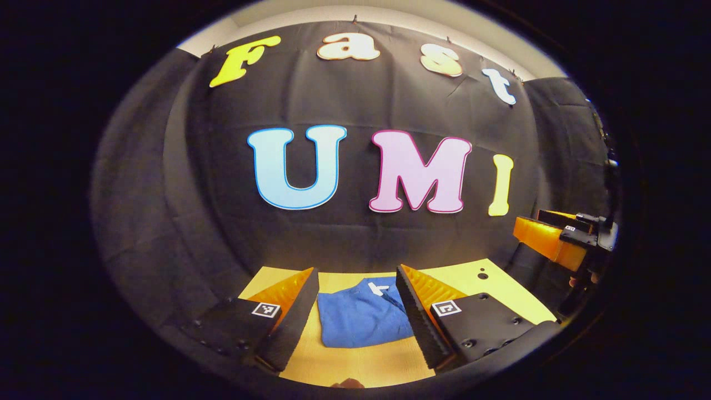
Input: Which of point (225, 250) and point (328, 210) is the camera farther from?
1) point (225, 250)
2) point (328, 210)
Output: 1
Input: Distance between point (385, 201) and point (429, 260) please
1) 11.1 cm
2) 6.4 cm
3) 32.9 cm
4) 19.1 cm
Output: 3
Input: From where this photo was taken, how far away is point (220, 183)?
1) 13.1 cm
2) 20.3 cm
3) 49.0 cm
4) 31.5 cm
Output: 3
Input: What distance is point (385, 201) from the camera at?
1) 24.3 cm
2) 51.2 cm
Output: 2
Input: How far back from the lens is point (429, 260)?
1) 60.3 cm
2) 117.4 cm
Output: 1
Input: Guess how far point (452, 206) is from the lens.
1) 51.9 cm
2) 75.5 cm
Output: 1
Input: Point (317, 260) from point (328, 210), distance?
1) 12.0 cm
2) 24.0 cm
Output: 2
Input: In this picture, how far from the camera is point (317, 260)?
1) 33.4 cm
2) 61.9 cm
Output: 2
